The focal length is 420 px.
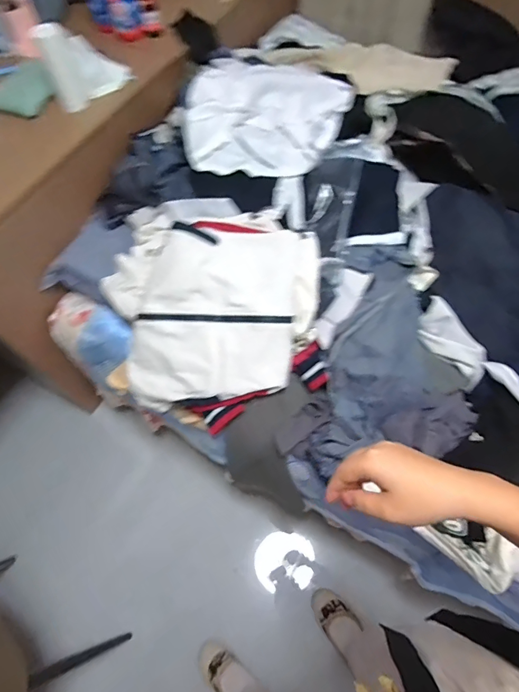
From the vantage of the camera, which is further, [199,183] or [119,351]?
[119,351]

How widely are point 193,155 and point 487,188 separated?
66.9cm

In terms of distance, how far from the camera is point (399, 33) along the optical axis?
4.694 feet

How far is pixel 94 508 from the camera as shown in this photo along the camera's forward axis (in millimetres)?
1589

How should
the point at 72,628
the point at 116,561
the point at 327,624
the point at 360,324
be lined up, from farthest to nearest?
the point at 116,561, the point at 72,628, the point at 327,624, the point at 360,324

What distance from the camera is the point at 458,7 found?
1.333m

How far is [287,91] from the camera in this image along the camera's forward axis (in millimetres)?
962

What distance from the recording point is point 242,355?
842 millimetres

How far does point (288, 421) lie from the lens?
0.875m

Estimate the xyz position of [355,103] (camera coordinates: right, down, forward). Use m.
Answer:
(0.209, -0.527, 0.917)

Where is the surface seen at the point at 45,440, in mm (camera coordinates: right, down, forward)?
(-783, 345, 1544)

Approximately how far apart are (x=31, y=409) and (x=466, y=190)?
153.3 cm

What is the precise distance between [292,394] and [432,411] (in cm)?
26.7

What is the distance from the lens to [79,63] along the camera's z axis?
100.5cm

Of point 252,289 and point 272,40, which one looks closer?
point 252,289

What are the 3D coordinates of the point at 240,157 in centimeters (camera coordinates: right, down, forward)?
(-4.1, -41.2, 92.0)

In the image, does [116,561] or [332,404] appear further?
[116,561]

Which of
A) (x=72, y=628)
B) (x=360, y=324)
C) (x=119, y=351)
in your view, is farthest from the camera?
(x=72, y=628)

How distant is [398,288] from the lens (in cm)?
80.3

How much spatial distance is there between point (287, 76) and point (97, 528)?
1.573 m

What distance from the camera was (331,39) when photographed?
1349 mm

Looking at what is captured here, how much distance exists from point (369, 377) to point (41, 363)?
2.758 feet

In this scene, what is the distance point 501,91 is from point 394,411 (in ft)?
3.390
